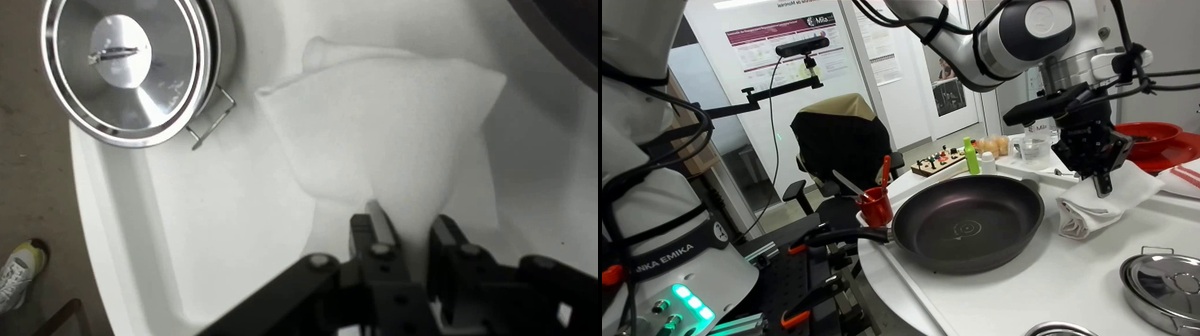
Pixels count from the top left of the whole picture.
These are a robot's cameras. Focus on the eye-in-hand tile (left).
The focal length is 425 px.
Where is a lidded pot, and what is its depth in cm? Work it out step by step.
Position in the image: (128, 62)
Opposite edges: (43, 61), (233, 61)
Size in the image = 233 - 43 = 190 px
Real size ≈ 10.7 cm
Distance = focal length * real size / size in the image = 425 * 10.7 / 190 = 23.9 cm
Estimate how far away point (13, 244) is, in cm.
141.8
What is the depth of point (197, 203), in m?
0.289
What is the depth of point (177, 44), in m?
0.219
